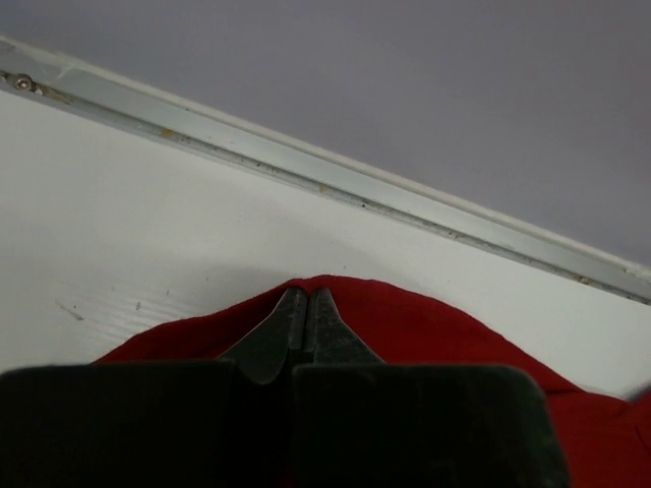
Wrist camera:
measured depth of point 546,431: 3.2 centimetres
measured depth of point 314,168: 32.4 centimetres
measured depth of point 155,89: 30.4 centimetres
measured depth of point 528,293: 34.4 centimetres
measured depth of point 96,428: 3.1 centimetres
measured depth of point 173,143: 29.8 centimetres
